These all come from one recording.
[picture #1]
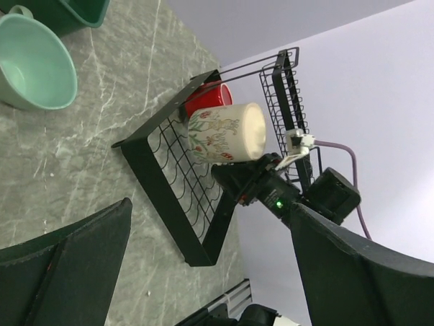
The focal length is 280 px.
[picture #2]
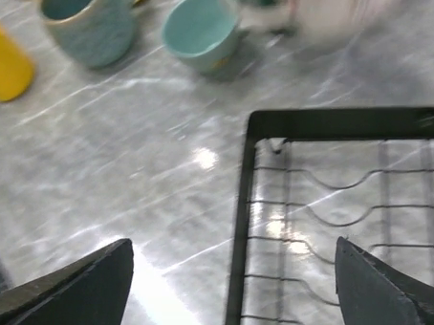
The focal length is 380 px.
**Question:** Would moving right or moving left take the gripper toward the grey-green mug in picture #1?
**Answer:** Left.

